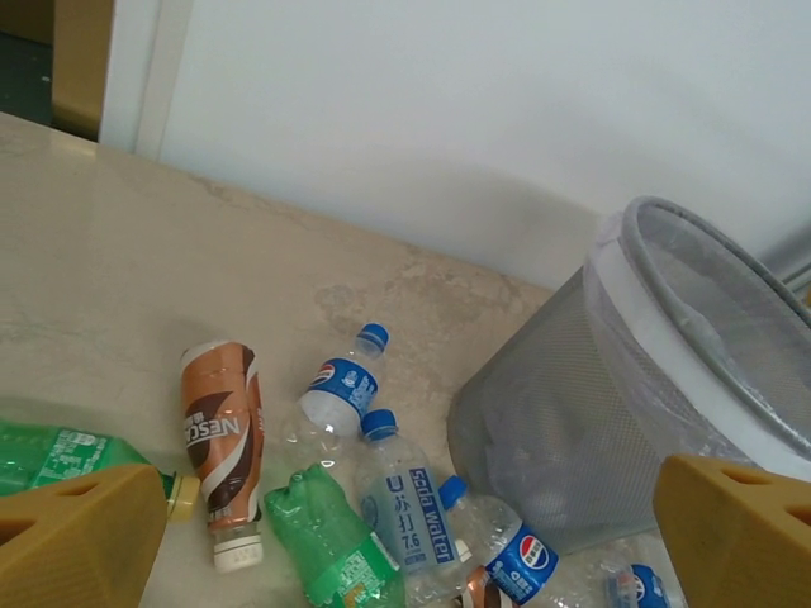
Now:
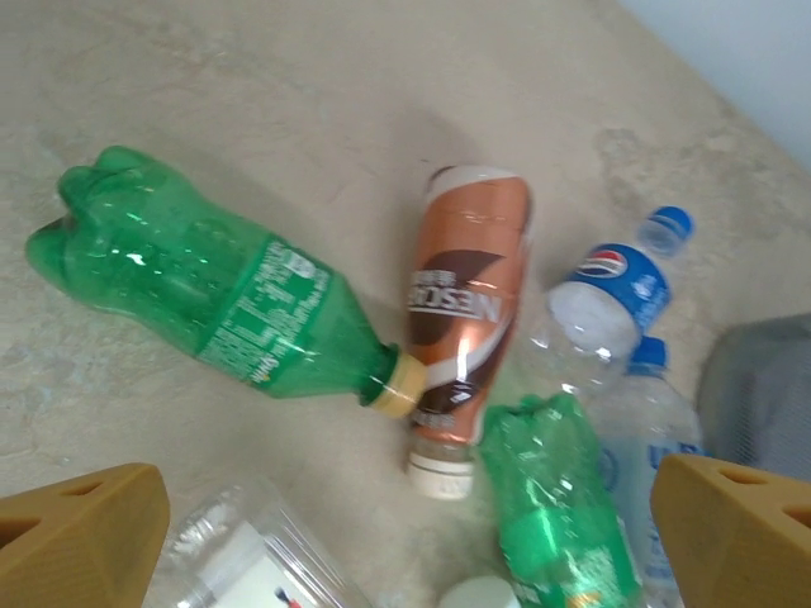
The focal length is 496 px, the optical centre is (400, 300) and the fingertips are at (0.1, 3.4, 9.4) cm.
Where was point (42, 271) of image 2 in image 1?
out of view
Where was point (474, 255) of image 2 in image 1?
[213, 396]
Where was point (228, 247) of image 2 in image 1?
[29, 443]
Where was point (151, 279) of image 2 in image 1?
out of view
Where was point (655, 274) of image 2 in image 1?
[357, 368]
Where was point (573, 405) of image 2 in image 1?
[316, 469]
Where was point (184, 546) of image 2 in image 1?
out of view
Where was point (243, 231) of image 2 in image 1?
[39, 430]
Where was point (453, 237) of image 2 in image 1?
[198, 390]
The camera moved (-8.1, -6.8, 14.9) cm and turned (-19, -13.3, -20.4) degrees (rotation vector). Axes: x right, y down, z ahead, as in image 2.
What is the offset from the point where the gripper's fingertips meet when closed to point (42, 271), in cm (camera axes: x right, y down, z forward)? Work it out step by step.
In image 1: out of view, so can't triangulate
Depth ≈ 17.1 cm
Right of the camera ≈ -12.5 cm
Down from the camera ≈ -1.0 cm
Offset = (right, down, depth) - fingertips = (-12.5, -1.0, 17.1) - (0.1, 3.4, 9.4) = (-12.6, -4.4, 7.7) cm
Between the fingers? no
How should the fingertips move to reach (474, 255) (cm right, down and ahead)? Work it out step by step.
In image 1: (213, 396)
Lens distortion: small
With the camera's turn undone = (213, 396) rotated by (19, 13.3, 20.4) degrees = (342, 184)
Shift in x = 342 - 474 = -132 px
Pixels from centre = 342 - 400 = -58 px
Depth = (focal length · move right - pixels from centre · move ahead) / shift = (496 · (-8.1) - (-58) · 14.9) / (-132) = (-4017.6 - (-864.2)) / (-132) = -3153.4 / (-132) = 23.9 cm
Right of the camera = (x - centre x) · depth / focal length = (474 - 400) · 23.9 / 496 = 3.6 cm
Down from the camera = (y - centre y) · depth / focal length = (255 - 300) · 23.9 / 496 = -2.2 cm
Offset = (right, down, depth) - fingertips = (3.6, -2.2, 23.9) - (0.1, 3.4, 9.4) = (3.5, -5.6, 14.5) cm
Between the fingers? no
